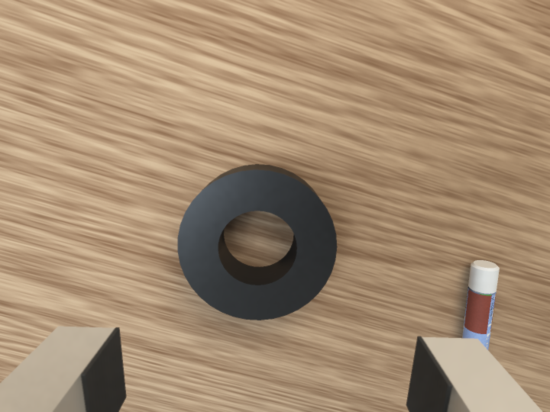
Q1. What's the along-axis gap between the gripper tips and the roll of tape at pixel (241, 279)? Roughly is fine. Say it as you would aloud.
A1. Six centimetres

Q2. What's the hand-relative offset to the spot at pixel (392, 14)? Roughly is fine. Say it as you would aloud.
A2. Right five centimetres; up ten centimetres; forward eight centimetres

Q3. gripper pushed 3.6 centimetres where it points... still short of the marker? (Y/N)
A3. Y

Q4. To point the jaws dead-on at the spot at pixel (470, 110), how much should they move horizontally and vertically in the gripper's frame? Roughly is fine. Say it as you would aloud.
A4. Right nine centimetres; up six centimetres

Q5. the depth at the spot at pixel (470, 110)? Roughly is fine. Say it as you would aloud.
A5. Fifteen centimetres

Q6. Is the roll of tape left or right of the robot hand?
A6. Left

